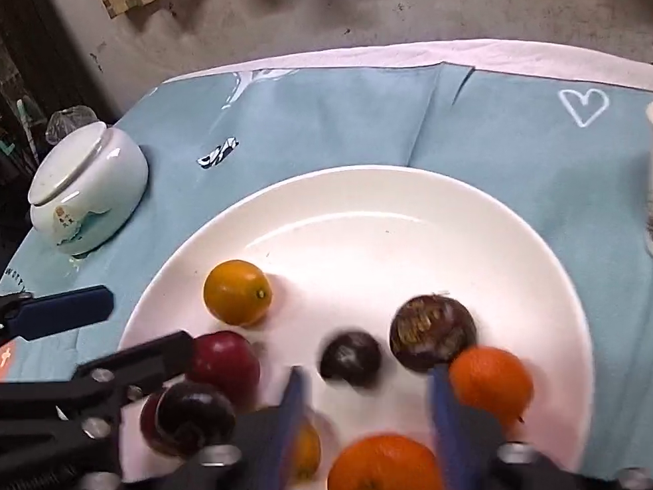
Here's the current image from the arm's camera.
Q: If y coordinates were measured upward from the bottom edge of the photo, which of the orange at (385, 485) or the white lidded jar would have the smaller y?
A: the orange
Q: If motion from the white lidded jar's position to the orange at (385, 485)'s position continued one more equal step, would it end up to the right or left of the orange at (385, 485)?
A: right
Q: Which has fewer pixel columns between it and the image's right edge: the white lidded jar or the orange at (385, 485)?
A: the orange
